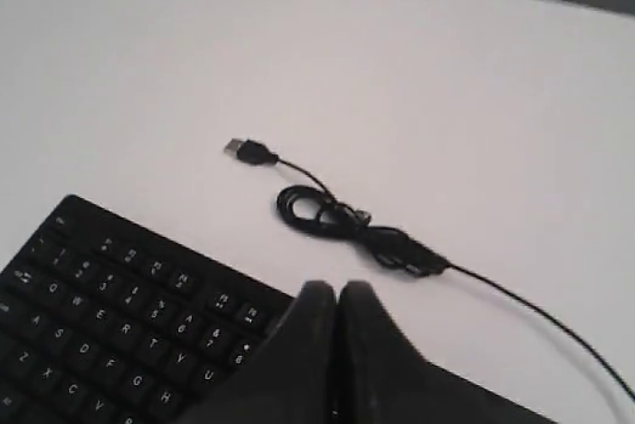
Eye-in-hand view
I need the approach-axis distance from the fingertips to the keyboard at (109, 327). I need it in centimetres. Only counting the approach direction, the keyboard at (109, 327) is forward of the fingertip plane by 18.7 cm.
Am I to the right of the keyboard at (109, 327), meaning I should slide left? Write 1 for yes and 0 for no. 1
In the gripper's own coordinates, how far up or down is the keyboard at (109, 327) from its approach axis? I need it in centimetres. In the gripper's frame, the vertical correction needed to align with the keyboard at (109, 327) is 11.6 cm down.
